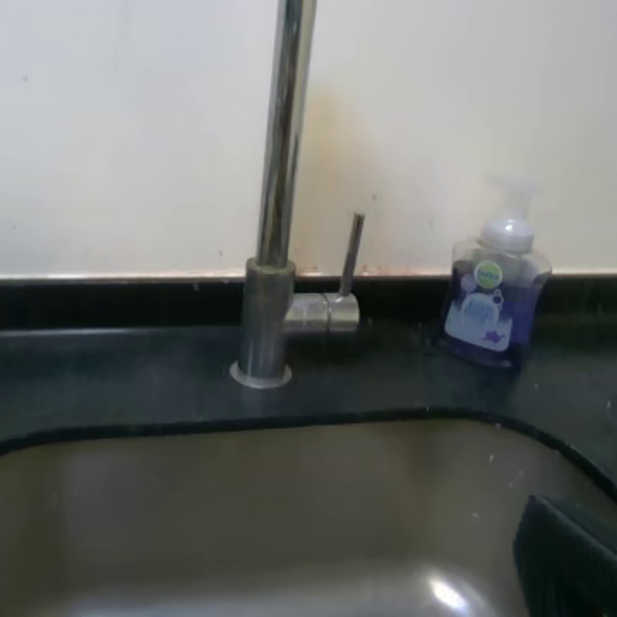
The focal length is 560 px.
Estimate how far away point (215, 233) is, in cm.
50.2
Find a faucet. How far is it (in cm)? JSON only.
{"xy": [283, 314], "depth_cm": 42.1}
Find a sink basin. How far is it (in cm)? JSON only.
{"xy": [347, 520], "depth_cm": 42.8}
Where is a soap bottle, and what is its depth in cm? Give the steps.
Position in the image: (499, 271)
Edges: (453, 256), (541, 284)
Span in pixels = sqrt((541 - 453)^2 + (284 - 256)^2) = 92 px
Actual span ≈ 7.5 cm
Distance from the camera = focal length * actual span / span in pixels = 560 * 7.5 / 92 = 45.7 cm
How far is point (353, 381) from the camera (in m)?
0.46
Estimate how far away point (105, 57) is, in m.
0.42
